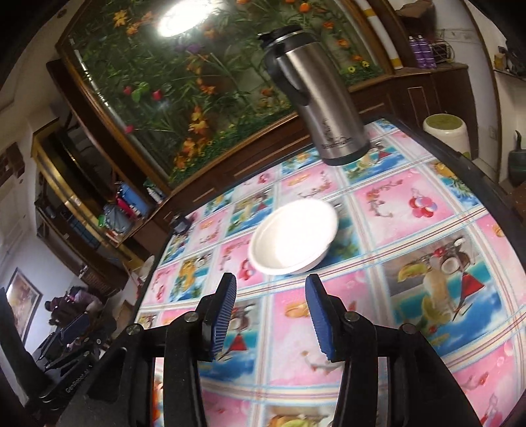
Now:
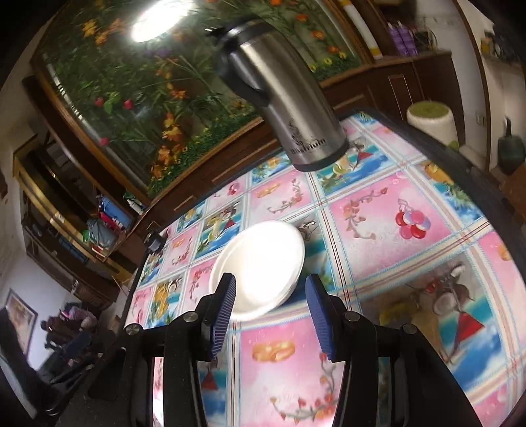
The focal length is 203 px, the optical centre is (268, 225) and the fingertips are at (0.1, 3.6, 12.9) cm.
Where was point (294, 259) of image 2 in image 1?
[327, 230]
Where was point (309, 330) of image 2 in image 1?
[339, 287]
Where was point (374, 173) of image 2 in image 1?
[392, 168]
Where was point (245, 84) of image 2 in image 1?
[290, 84]
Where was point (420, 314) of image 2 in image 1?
[430, 273]
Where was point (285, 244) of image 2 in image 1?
[320, 217]
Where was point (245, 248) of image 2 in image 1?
[282, 221]
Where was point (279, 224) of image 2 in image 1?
[315, 201]
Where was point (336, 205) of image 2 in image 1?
[360, 192]
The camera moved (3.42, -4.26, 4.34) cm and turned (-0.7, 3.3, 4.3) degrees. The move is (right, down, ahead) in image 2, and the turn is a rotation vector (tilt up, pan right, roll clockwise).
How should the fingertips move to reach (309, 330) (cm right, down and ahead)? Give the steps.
Same point in image 1: (339, 287)
Lens distortion: too large to triangulate
Estimated depth ≈ 18.4 cm
Right of the camera ≈ 4.2 cm
Down from the camera ≈ 10.7 cm
From the fingertips = (right, down, depth) - fingertips = (4.2, 10.7, 18.4) - (0.1, 3.6, 12.9) = (4.1, 7.1, 5.5) cm
Is that point where the fingertips would close? no
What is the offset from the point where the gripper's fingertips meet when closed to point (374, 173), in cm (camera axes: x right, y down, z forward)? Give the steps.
Same point in image 1: (392, 168)
Lens distortion: too large to triangulate
Estimated depth ≈ 26.8 cm
Right of the camera ≈ 16.0 cm
Down from the camera ≈ -7.9 cm
From the fingertips = (right, down, depth) - fingertips = (16.0, -7.9, 26.8) - (0.1, 3.6, 12.9) = (15.9, -11.5, 13.9) cm
Is that point where the fingertips would close? no
